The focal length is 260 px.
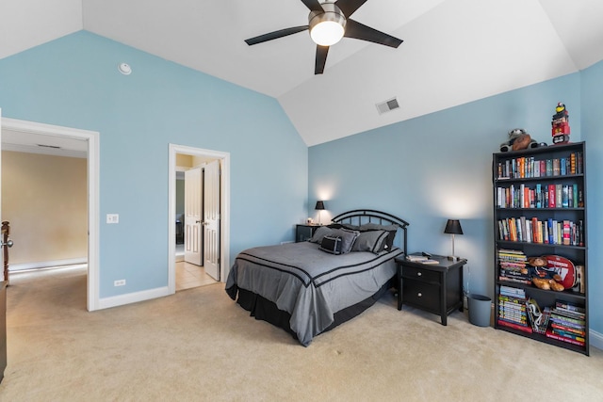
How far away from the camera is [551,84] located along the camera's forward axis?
276cm

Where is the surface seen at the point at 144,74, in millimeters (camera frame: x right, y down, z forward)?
(-2143, -1725, 3615)

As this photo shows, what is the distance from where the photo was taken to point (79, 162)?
5859 mm

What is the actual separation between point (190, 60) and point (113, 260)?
9.58 feet

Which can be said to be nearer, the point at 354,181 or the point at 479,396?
the point at 479,396

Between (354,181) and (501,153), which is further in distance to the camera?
(354,181)

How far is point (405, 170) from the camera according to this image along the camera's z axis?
4047mm

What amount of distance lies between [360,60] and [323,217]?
287cm

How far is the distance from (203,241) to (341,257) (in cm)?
318

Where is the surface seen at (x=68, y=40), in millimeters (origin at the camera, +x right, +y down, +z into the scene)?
(-2739, -1892, 3107)

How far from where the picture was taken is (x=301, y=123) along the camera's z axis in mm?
5227

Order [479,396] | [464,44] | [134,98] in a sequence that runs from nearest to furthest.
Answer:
1. [479,396]
2. [464,44]
3. [134,98]

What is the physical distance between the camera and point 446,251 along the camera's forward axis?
3.60 m

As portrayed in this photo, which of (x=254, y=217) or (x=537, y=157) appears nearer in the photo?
(x=537, y=157)

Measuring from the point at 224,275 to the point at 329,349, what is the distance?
2.57 meters

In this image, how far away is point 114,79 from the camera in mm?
3400

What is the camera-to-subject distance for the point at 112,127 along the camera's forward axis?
3393 millimetres

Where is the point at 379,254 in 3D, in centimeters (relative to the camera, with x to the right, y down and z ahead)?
(105, 72, 357)

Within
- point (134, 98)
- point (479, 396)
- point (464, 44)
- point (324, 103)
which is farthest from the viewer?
point (324, 103)

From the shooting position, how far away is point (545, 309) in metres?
2.65

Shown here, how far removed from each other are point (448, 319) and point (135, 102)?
480cm

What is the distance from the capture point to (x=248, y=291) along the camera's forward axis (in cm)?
325

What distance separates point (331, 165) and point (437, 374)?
3758 mm
